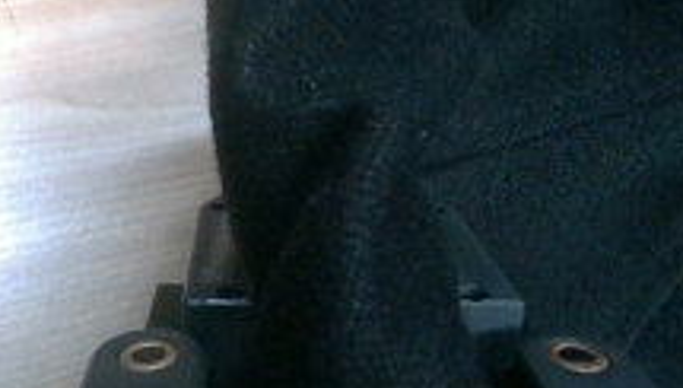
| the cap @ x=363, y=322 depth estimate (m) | 0.07 |
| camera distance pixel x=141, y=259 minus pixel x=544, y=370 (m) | 0.11 |
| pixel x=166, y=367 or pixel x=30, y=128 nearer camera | pixel x=166, y=367 |
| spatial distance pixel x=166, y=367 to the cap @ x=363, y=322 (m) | 0.02 |
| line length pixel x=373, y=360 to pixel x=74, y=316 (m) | 0.13 |
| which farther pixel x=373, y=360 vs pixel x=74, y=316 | pixel x=74, y=316 |
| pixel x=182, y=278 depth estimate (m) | 0.19 |
